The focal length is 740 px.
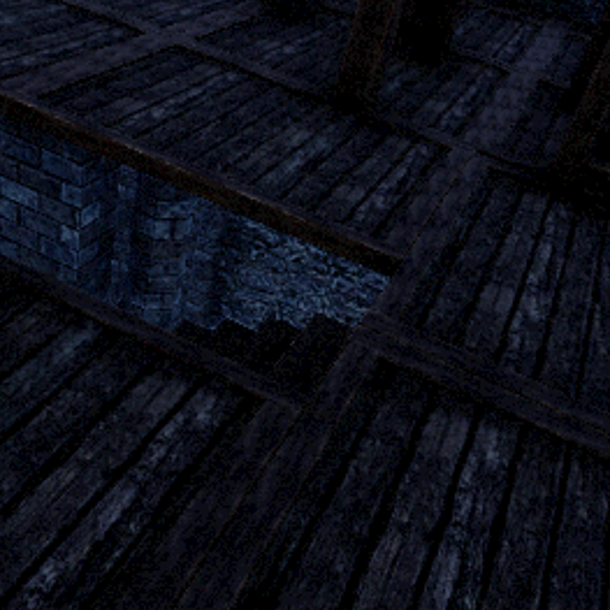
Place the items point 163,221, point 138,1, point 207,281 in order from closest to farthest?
point 163,221, point 138,1, point 207,281

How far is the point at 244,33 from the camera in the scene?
7618 mm

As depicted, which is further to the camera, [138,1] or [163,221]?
[138,1]

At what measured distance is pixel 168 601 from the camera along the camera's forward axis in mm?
2446

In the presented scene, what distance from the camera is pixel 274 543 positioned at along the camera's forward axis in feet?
9.06

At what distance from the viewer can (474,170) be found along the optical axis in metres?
6.00

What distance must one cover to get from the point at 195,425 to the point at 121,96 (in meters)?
3.45

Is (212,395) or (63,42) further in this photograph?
(63,42)

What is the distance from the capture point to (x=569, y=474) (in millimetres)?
3435

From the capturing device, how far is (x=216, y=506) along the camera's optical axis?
2.80 metres

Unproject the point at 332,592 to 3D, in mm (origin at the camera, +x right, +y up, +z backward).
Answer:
(100, -1031, -2651)

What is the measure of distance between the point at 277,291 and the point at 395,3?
11353 millimetres

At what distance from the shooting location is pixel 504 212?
5570 mm

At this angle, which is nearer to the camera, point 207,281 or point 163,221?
point 163,221

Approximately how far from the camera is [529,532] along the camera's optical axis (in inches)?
122

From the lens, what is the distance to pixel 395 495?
10.1ft

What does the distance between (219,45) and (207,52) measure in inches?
15.0

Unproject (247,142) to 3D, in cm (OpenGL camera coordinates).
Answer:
(-43, 121, -553)

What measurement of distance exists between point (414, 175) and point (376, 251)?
4.40 feet

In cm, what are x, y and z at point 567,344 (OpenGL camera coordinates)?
(152, -23, -431)

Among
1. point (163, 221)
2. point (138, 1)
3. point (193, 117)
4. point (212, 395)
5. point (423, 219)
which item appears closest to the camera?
point (212, 395)

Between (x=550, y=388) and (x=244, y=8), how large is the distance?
6053 millimetres

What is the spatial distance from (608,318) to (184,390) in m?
2.80
